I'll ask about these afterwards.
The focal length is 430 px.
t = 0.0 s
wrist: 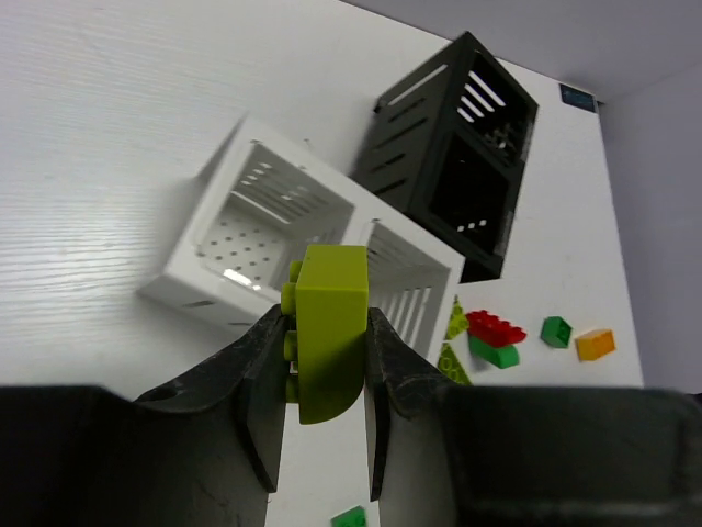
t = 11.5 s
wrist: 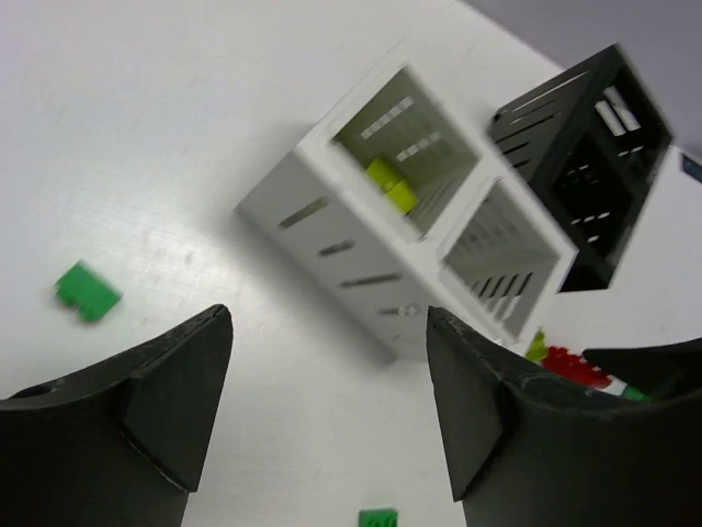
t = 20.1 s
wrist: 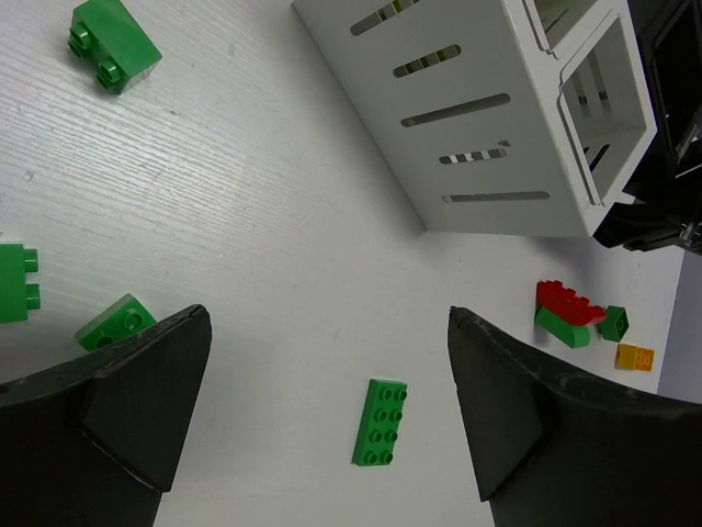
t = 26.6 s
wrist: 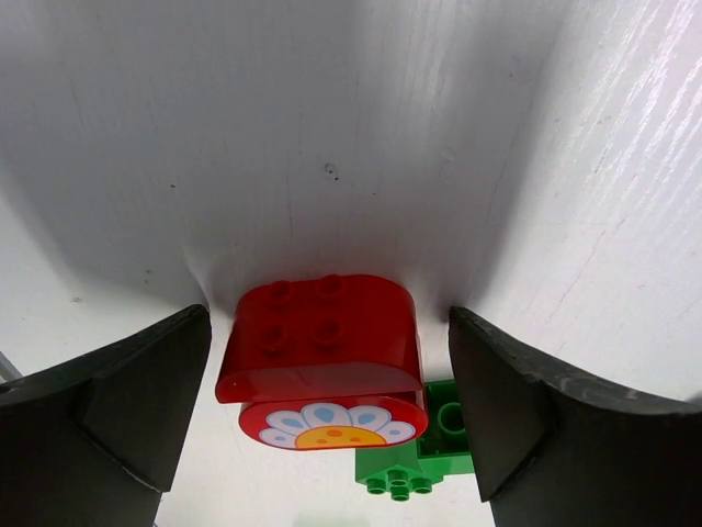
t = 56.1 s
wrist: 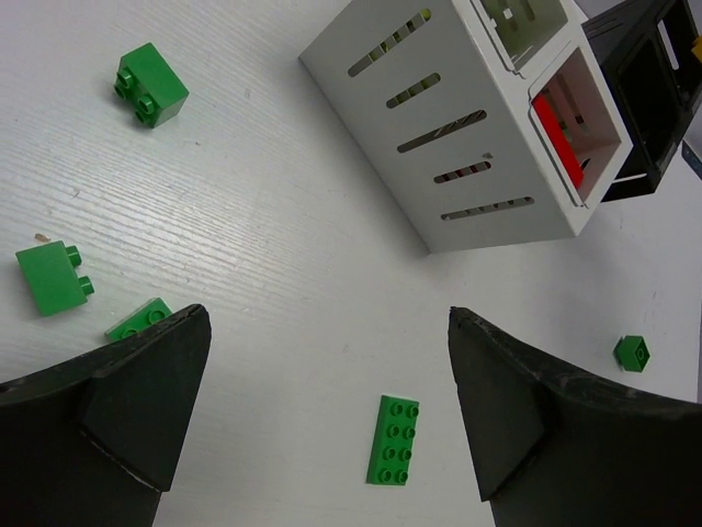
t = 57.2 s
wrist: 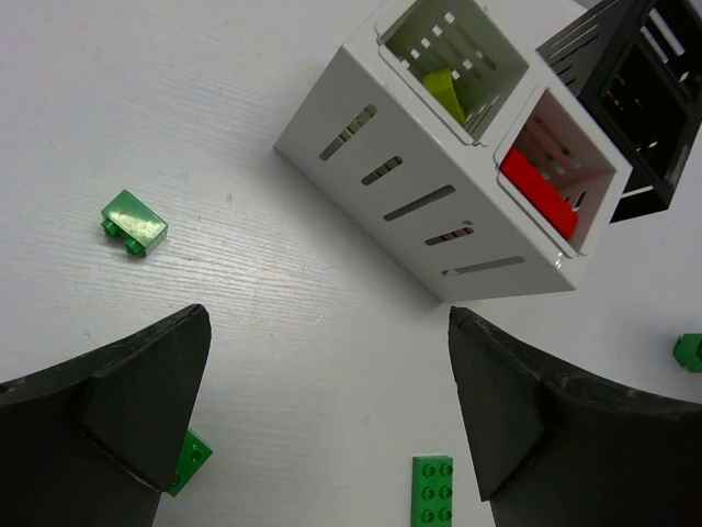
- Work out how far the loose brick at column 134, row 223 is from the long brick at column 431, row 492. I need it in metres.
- About 0.28 metres.
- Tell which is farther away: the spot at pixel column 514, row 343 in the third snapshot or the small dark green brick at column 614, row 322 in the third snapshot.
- Looks like the small dark green brick at column 614, row 322 in the third snapshot.
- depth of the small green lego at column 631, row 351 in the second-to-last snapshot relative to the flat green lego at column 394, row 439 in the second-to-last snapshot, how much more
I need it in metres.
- 0.19 metres behind.
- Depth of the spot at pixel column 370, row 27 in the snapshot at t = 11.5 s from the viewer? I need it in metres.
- Estimated at 0.41 metres.
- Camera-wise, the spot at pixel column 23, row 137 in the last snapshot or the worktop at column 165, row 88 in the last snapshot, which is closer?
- The spot at pixel column 23, row 137 in the last snapshot is closest.
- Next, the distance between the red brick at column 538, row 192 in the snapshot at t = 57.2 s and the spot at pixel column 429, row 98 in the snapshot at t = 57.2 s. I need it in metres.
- It comes to 0.09 metres.
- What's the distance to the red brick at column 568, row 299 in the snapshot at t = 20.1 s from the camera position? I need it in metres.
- Somewhere near 0.43 metres.
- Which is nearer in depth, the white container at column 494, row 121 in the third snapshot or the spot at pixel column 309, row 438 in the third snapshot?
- It looks like the white container at column 494, row 121 in the third snapshot is nearer.
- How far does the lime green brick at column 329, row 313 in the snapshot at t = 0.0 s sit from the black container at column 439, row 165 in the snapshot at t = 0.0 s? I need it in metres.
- 0.24 metres or so.
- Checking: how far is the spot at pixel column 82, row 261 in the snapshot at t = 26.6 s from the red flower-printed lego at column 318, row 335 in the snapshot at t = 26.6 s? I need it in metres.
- Estimated: 0.08 metres.
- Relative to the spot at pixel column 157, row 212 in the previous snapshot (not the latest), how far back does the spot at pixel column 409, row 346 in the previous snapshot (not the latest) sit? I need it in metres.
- 0.10 metres behind.
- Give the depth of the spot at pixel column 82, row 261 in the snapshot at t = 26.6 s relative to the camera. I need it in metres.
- 0.14 metres or so.
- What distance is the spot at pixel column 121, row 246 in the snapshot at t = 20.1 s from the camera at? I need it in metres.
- 0.22 metres or so.
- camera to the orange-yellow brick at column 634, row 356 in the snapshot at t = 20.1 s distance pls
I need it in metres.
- The depth is 0.58 metres.
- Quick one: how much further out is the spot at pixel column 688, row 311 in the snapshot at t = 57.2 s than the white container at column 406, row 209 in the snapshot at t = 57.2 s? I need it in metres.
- I'd say 0.22 metres.
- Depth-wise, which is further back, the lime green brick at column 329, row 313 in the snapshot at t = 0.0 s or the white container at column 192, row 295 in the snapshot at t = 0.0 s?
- The white container is the more distant one.
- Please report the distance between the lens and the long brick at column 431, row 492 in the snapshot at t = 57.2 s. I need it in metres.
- Roughly 0.32 metres.
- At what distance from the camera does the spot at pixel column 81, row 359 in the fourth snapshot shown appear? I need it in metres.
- The camera is 0.09 metres from the spot at pixel column 81, row 359 in the fourth snapshot shown.
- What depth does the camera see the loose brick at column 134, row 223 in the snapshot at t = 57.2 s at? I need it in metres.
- 0.25 metres, roughly.
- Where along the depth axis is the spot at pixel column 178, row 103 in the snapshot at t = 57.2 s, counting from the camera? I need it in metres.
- About 0.30 metres.
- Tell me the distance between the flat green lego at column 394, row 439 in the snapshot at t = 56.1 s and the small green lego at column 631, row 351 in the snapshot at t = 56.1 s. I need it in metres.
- Around 0.36 metres.
